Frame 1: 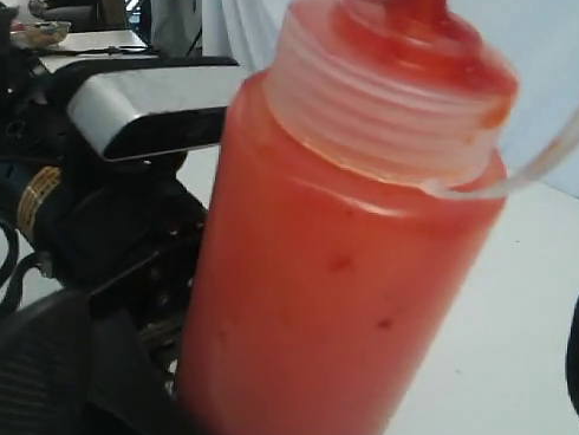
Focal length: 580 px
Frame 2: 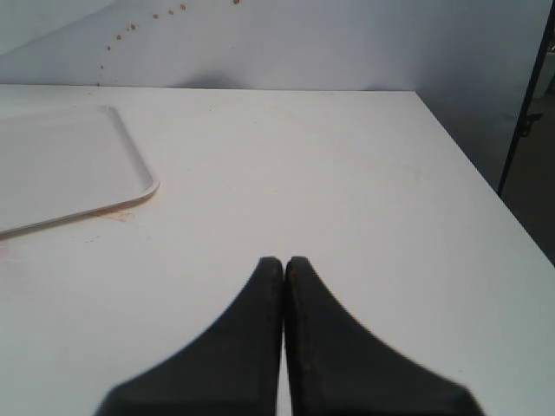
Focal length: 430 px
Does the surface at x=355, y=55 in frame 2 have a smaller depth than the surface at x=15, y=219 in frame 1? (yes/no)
No.
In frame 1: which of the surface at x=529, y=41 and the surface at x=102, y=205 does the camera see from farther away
The surface at x=529, y=41.
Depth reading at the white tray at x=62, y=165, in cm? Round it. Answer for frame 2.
Approximately 50 cm.
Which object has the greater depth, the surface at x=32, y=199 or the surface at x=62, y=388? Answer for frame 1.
The surface at x=32, y=199.
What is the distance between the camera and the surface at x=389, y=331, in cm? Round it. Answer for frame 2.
Approximately 32 cm.
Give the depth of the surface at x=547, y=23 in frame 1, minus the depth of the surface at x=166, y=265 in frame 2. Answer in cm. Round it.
19 cm.
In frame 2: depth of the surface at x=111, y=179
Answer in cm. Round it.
Approximately 48 cm.
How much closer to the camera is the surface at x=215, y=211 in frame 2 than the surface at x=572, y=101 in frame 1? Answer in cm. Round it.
13 cm.
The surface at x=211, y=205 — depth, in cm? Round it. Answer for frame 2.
Approximately 45 cm.
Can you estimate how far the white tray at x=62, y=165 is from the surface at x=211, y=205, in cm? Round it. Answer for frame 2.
Approximately 19 cm.
